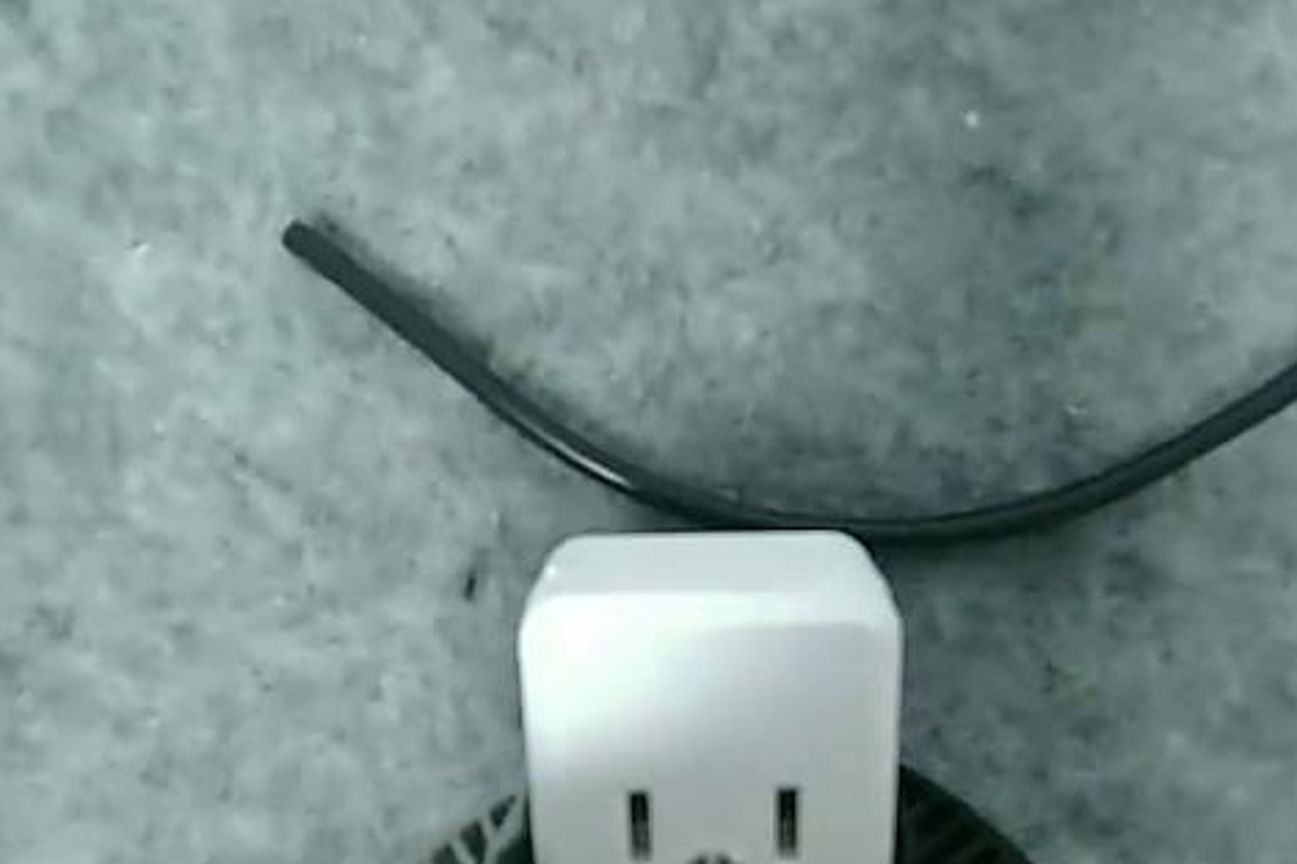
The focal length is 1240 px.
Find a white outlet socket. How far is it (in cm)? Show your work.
Position in the image: (710, 743)
Endpoints: (531, 818), (895, 818)
Size in pixels = 895 − 531 = 364 px
Physical size ≈ 3.1 cm
Depth = focal length × physical size / size in pixels = 1240 × 3.1 / 364 = 10.6 cm
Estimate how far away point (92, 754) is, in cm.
13.6
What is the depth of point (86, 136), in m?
0.136
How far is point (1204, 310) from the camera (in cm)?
14.1
